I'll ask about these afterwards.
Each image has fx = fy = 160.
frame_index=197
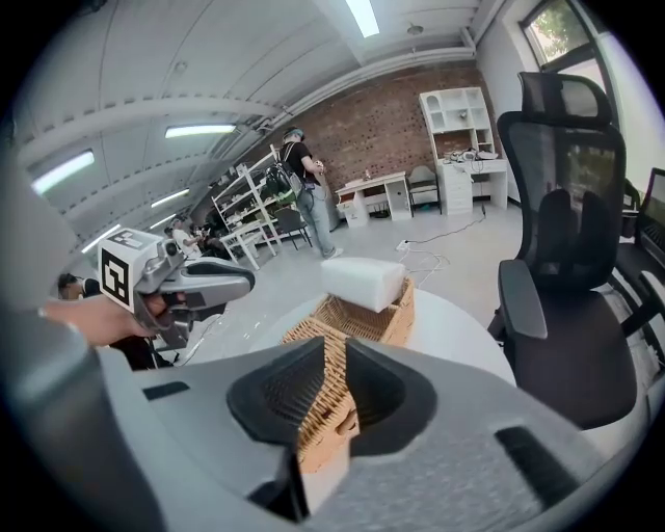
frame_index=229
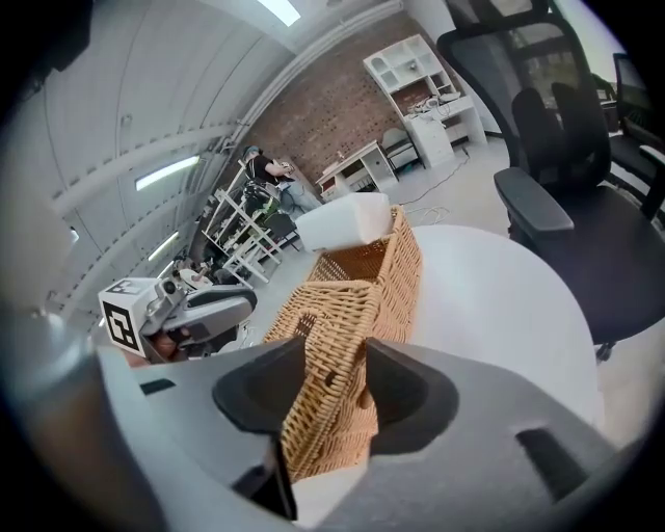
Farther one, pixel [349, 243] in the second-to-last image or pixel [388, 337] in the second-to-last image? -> Pixel [349, 243] in the second-to-last image
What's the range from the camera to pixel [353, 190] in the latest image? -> 3.04m
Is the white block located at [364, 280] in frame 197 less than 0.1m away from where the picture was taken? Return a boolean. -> False
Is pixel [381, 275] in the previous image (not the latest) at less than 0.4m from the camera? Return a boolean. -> True
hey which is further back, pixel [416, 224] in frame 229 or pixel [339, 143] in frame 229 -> Pixel [339, 143] in frame 229
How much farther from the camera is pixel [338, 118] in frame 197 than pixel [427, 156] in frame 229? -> 0.51m
